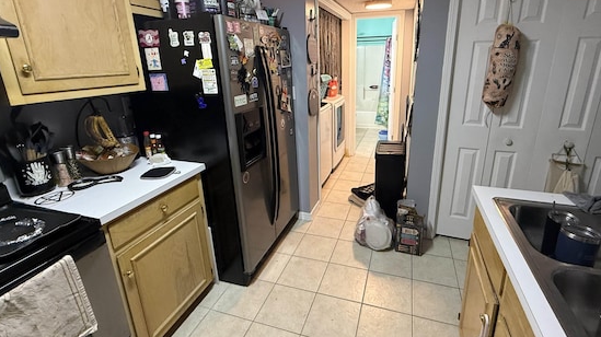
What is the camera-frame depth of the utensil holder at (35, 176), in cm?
129.3
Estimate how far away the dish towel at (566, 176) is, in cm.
190.8
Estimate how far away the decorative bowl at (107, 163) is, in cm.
151.2
